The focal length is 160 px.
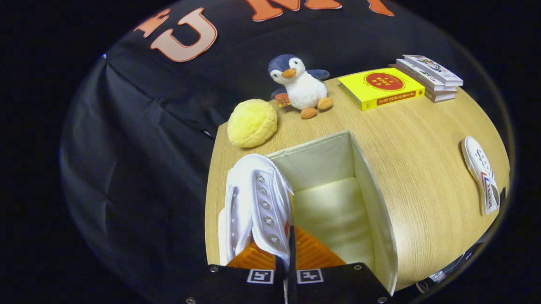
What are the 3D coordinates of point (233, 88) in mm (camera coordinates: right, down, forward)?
(-187, -362, 705)

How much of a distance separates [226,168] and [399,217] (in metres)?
0.51

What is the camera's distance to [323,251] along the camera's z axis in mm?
82

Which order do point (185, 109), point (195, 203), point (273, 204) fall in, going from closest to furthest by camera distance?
point (273, 204)
point (185, 109)
point (195, 203)

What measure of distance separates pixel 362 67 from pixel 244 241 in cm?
75.6

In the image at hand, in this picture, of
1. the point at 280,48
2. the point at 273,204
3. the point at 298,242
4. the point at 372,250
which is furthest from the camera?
the point at 280,48

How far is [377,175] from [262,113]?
33.5 centimetres

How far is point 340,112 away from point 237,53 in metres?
0.49

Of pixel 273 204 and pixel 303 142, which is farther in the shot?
pixel 303 142

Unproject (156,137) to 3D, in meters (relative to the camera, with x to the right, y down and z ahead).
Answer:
(-0.635, -0.111, 0.702)

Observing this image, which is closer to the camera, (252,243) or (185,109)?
(252,243)

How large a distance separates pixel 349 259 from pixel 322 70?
51.9 cm

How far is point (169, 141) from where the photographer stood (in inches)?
29.12

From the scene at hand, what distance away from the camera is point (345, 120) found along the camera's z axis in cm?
38.7

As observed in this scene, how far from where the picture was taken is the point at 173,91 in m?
0.68

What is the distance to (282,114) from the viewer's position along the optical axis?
52.0 centimetres

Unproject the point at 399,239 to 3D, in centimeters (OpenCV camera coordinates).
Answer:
(23.4, 17.9, 16.5)

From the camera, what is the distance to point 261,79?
0.65m

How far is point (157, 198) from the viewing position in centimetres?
68.0

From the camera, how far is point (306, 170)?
246 millimetres

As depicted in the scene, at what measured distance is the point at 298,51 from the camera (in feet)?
1.62

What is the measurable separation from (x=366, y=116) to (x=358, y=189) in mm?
239

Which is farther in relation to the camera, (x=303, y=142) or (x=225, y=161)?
(x=225, y=161)
